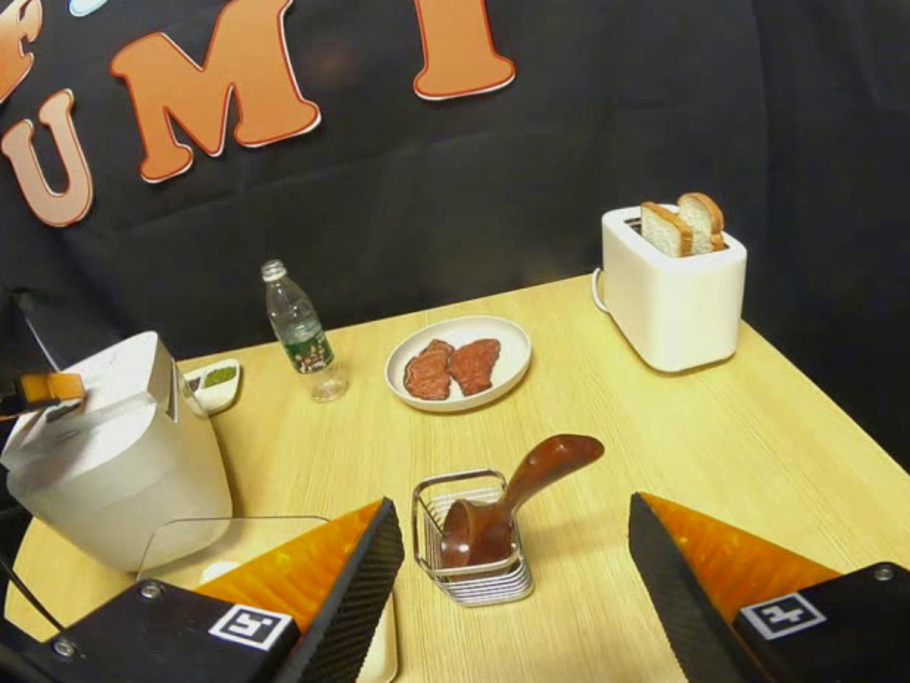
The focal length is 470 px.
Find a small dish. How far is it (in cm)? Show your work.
Location: (464, 328)
Edge pixels: (386, 382), (530, 346)
Span in the image = √((530 - 386)² + (382 - 346)²) = 148 px
True span ≈ 20.2 cm
Distance = focal length · true span / span in the image = 470 · 20.2 / 148 = 64.1 cm
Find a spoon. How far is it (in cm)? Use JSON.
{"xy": [477, 532], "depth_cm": 30.3}
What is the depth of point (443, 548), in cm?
33.2
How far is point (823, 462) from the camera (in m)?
0.344
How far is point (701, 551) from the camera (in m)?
0.097
